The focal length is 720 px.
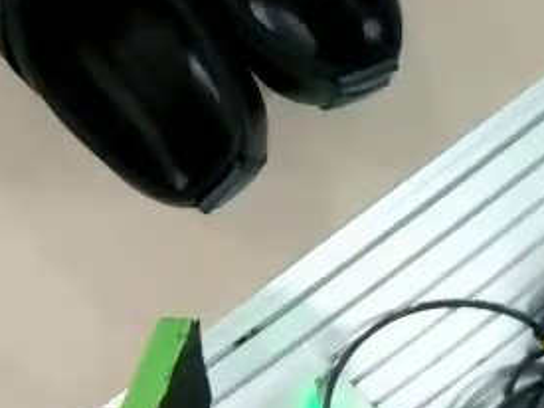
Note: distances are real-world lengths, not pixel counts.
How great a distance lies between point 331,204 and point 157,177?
0.130 metres

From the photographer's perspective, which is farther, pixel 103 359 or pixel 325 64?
pixel 103 359

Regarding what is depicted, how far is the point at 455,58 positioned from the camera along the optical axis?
13.72 inches

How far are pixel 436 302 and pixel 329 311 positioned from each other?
3.30 inches

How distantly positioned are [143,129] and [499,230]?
0.362 metres

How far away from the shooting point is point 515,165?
0.521 meters

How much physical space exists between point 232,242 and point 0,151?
12.4cm

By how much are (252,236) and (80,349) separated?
0.366 ft

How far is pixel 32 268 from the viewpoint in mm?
353

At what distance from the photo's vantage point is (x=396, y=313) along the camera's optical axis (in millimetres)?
539

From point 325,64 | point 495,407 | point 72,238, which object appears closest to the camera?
point 325,64

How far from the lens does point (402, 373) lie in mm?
558

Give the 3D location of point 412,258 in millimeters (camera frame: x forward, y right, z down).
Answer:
(532, 105, 42)

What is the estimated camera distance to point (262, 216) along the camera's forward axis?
0.361 metres

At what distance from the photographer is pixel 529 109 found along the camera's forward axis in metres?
0.511

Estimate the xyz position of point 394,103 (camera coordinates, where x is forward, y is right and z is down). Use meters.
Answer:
(0.352, 0.061, -0.050)

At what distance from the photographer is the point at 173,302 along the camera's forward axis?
36.8 cm

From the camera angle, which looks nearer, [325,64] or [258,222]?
[325,64]

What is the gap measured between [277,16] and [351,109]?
111 mm

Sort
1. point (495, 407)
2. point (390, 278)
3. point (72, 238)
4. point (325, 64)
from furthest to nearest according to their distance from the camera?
point (495, 407), point (390, 278), point (72, 238), point (325, 64)

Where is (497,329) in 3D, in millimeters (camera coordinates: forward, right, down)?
(558, 180, 105)

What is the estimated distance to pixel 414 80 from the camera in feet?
1.146

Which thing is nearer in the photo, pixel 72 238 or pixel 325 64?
pixel 325 64
